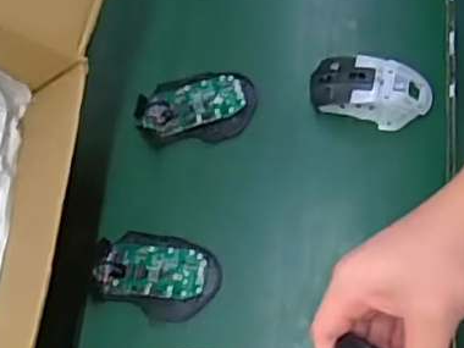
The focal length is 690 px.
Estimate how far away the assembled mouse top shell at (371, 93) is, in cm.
66.6
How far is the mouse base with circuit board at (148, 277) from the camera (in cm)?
61.1
